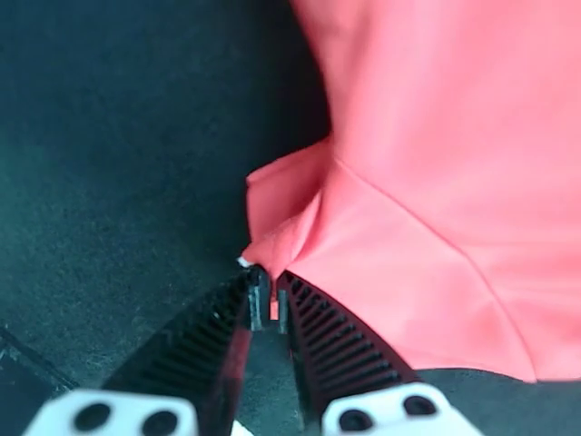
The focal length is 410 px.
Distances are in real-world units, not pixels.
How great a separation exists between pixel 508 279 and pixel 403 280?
0.131 feet

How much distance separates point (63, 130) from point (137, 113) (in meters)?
0.029

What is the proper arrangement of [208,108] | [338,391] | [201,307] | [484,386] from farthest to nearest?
[484,386]
[208,108]
[201,307]
[338,391]

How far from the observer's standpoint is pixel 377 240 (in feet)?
0.485

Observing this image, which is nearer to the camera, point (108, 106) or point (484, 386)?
point (108, 106)

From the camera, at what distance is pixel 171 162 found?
0.493 ft

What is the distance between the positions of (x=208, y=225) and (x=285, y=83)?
0.064 m

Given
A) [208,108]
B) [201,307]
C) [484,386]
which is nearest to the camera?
[201,307]

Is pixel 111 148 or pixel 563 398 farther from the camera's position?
pixel 563 398

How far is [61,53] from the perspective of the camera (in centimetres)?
13.2

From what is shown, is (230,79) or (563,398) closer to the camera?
(230,79)

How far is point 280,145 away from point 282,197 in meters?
0.018

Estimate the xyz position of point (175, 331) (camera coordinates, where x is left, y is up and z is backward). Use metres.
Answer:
(0.030, -0.027, -0.097)

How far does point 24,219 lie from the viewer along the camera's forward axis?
16.6 cm

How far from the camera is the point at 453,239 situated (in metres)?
0.148

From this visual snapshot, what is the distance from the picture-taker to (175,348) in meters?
0.092

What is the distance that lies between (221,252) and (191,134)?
5.1 cm

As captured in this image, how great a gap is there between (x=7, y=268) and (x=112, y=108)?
9.5 cm

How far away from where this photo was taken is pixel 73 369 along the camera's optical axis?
212mm

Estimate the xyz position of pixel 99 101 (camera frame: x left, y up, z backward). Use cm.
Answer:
(6.9, 4.0, -14.0)

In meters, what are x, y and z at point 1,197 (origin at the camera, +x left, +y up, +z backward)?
(0.118, 0.008, -0.161)

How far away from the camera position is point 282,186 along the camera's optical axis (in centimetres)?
14.6

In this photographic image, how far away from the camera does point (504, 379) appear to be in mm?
203
